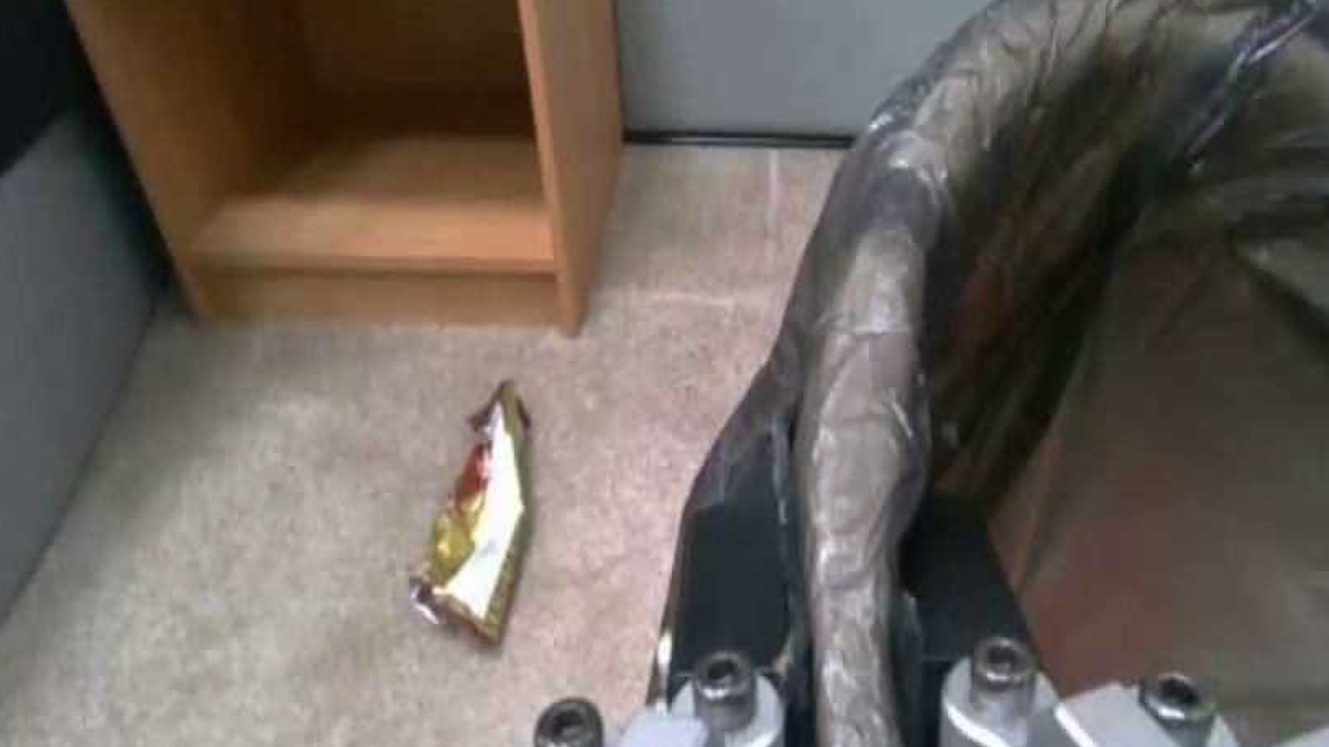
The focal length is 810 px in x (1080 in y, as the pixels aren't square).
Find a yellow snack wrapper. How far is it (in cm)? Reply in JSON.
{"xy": [480, 519], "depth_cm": 64.6}
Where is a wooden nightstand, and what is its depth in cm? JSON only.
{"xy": [373, 110], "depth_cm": 98.2}
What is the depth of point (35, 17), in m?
0.64
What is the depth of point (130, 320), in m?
0.73
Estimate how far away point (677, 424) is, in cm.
75.8
